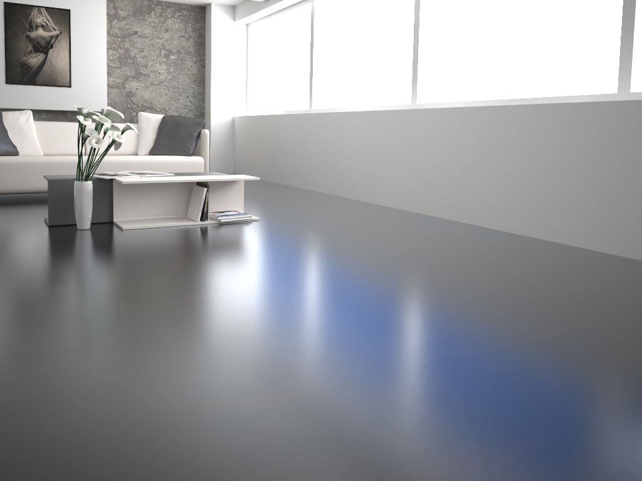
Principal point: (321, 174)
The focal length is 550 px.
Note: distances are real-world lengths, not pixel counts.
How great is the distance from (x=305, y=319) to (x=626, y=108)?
224cm

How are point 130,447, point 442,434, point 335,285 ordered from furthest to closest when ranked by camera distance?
1. point 335,285
2. point 442,434
3. point 130,447

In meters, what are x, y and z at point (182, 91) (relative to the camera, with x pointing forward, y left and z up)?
(8.21, 2.06, 1.24)

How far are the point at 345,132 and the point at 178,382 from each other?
170 inches

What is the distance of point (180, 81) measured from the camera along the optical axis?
8.18 metres

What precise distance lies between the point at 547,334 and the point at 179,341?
1197 mm

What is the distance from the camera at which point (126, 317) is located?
192 centimetres

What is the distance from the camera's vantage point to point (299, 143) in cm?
648

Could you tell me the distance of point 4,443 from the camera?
3.74 ft

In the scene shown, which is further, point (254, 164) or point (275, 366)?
point (254, 164)

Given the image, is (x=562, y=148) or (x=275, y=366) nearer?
(x=275, y=366)

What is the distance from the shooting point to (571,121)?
3350 millimetres

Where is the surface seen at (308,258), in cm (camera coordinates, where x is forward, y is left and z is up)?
(287, 7, -44)

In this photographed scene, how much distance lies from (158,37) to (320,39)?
2.73 meters

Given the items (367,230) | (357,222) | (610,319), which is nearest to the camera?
(610,319)

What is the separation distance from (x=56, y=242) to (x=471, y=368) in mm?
2500

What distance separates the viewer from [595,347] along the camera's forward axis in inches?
68.2

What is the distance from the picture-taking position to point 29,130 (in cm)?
533

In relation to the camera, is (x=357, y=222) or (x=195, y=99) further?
(x=195, y=99)

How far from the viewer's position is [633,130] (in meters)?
3.02

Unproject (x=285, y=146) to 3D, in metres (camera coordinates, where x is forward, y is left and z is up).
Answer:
(6.80, 0.44, 0.34)

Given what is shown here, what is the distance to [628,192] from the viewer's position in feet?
10.0

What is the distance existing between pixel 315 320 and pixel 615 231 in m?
2.07
